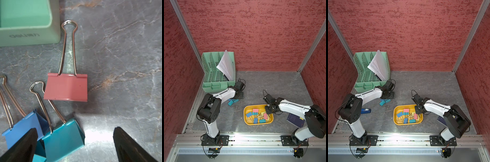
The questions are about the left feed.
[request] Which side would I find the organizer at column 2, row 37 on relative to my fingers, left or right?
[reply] Left.
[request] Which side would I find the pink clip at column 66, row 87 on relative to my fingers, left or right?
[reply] Left.
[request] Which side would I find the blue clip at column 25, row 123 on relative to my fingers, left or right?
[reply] Left.
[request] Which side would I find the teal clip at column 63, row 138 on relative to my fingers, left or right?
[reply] Left.
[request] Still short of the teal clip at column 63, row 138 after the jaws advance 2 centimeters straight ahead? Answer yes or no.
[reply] No.
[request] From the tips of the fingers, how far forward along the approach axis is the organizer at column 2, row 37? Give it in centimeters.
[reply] ~4.4 centimeters.
